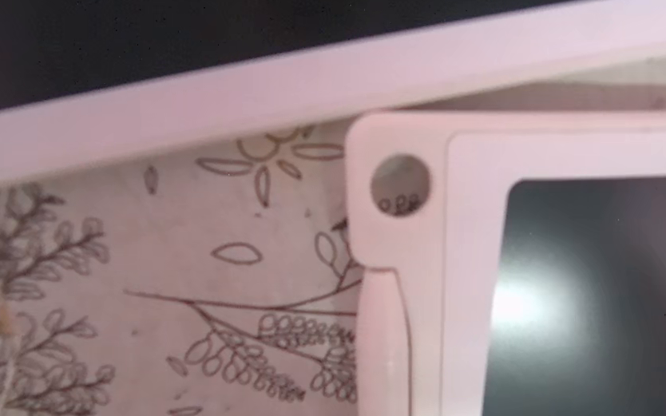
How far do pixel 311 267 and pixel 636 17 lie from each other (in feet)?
0.170

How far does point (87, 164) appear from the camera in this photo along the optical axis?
71 millimetres

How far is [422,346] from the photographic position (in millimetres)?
80

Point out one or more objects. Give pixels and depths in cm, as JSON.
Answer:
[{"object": "slim white edge strip", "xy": [386, 398], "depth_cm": 8.1}]

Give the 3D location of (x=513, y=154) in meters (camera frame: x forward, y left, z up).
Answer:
(0.068, -0.024, 0.006)

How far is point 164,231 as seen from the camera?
76mm

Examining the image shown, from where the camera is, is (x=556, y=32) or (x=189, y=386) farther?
(x=189, y=386)

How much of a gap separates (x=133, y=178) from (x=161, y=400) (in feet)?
0.110

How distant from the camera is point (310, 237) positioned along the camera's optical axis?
2.99 inches

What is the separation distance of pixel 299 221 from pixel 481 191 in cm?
2.5

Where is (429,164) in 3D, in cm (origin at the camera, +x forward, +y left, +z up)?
(7.0, -1.3, 0.5)

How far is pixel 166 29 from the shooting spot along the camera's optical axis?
6.4cm

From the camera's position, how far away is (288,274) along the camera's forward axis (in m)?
0.078

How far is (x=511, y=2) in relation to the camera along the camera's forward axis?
0.199 ft

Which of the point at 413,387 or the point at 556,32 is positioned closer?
the point at 556,32

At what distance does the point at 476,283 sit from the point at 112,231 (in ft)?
0.165

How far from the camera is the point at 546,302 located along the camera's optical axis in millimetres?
77
